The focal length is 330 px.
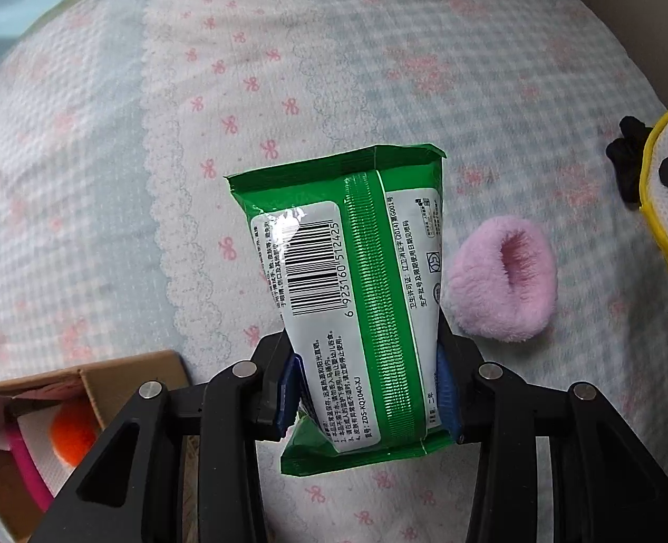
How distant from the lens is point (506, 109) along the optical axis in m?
0.210

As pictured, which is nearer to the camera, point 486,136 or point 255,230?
point 255,230

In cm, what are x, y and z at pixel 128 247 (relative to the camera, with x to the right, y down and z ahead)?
(-16.1, -1.3, 21.7)

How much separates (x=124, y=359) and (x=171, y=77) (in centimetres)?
23.3

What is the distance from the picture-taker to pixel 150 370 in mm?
167

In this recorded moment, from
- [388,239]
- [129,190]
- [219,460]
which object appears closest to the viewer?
[219,460]

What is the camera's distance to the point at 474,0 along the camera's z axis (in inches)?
8.71

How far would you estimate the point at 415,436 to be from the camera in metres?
0.095

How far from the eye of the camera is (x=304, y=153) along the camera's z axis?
0.708 feet

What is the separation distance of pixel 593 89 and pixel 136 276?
0.448 m

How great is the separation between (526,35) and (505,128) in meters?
0.134

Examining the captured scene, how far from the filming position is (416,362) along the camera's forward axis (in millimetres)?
93

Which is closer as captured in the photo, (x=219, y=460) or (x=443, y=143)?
(x=219, y=460)

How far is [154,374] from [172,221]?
0.361ft

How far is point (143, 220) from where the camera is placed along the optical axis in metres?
0.218

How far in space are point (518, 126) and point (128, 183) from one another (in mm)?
319

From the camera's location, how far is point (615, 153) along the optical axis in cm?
19.2

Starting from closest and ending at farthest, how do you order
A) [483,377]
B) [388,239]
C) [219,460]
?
[219,460]
[483,377]
[388,239]

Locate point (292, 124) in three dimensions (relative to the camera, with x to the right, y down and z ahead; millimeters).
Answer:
(-32, -105, 218)

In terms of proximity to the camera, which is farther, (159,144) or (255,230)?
(159,144)

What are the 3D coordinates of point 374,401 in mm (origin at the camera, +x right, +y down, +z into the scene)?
(11, 40, 93)

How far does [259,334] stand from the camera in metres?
0.209

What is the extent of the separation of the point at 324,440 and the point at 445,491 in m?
0.159
